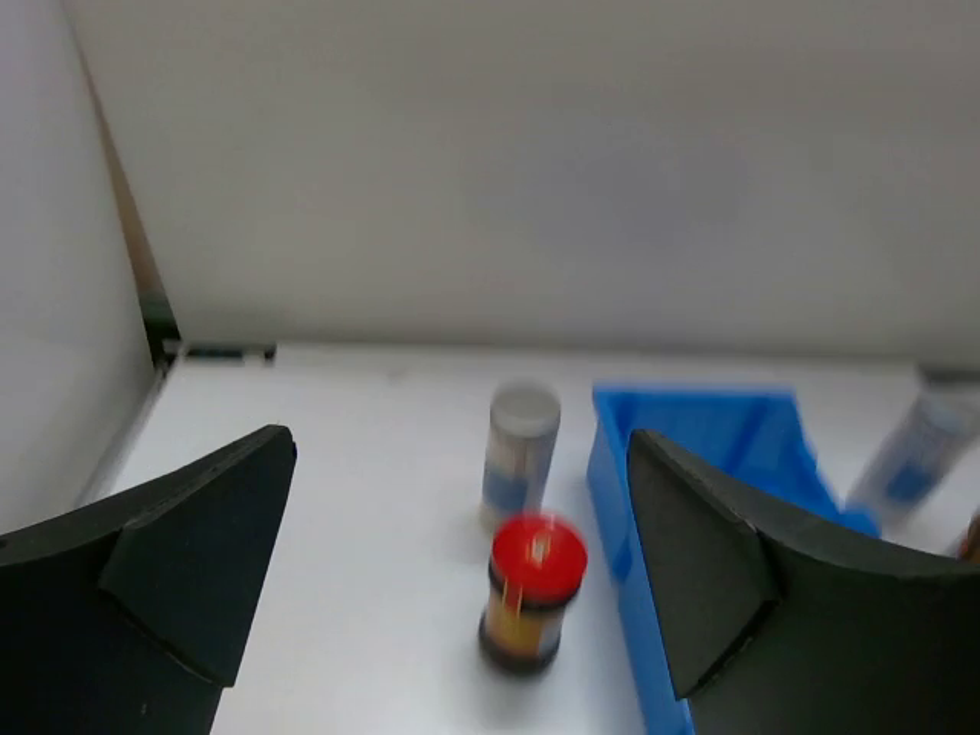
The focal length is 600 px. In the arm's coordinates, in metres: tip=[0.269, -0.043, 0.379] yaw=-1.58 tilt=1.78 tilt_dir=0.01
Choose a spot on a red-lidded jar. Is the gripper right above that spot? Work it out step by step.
Red-lidded jar: pixel (539, 558)
Going straight down, the gripper lands: below the image
Offset right in the image ≈ 0.068 m
Offset up in the image ≈ 0.132 m
Image right, in the arm's axes = (cos(yaw), sin(yaw)) = (cos(-1.58), sin(-1.58)) = (-0.009, -1.000)
Image up, in the arm's axes = (-sin(yaw), cos(yaw)) = (1.000, -0.009)
Move = offset right × image right + offset up × image up = 0.068 × (-0.009, -1.000) + 0.132 × (1.000, -0.009) = (0.131, -0.069) m
New position = tip + move = (0.269, -0.043) + (0.131, -0.069) = (0.400, -0.112) m
Distance to move = √(0.131² + (-0.069)²) = 0.148 m
Lined up (within 0.02 m)? 0.148 ≥ 0.02, so no
